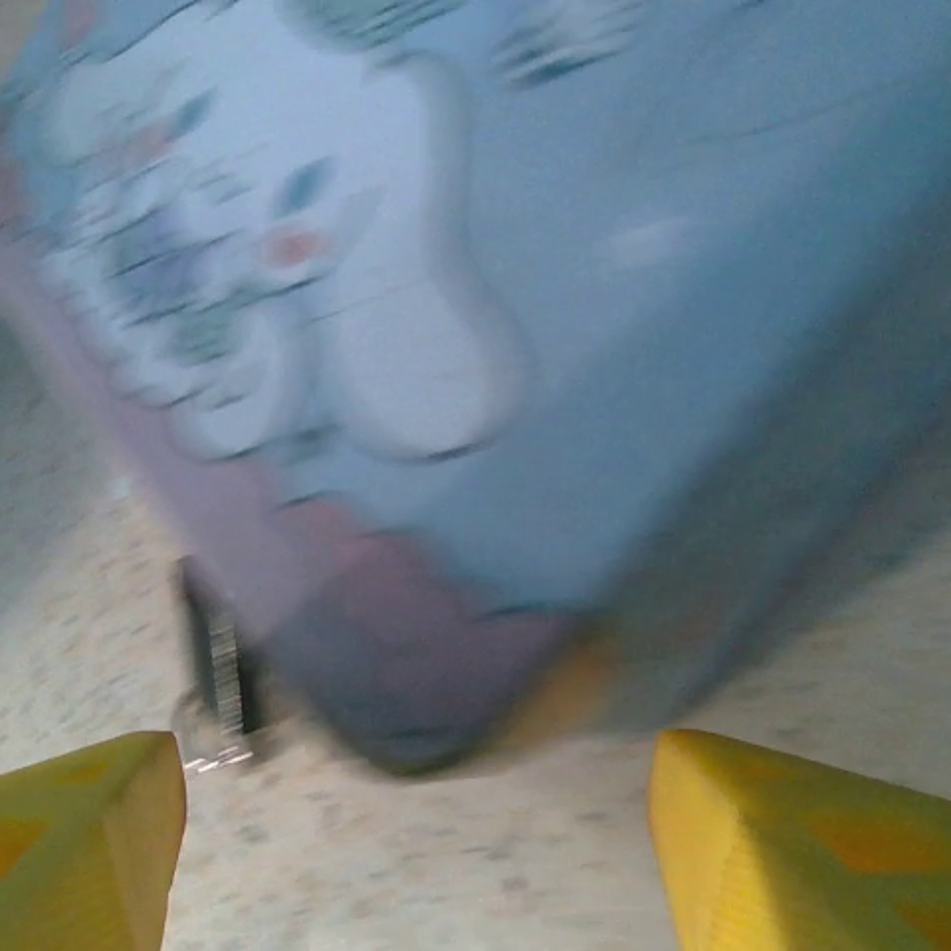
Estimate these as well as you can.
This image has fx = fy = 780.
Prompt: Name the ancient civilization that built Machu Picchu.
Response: Machu Picchu was built by the Inca civilization in the 15th century.

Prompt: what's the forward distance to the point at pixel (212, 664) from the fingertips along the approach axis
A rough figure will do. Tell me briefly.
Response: Around 8 centimeters forward.

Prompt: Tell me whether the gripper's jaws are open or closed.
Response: Open

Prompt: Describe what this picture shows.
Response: A blurry close-up shows a blue item with a white cartoon character on it above a pale speckled surface, with two yellow gripper jaws at the bottom and a small dark object at the left.

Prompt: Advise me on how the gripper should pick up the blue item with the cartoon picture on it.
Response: Line the jaws up on either side of its nearest corner and close them gently so it isn't creased or scratched.

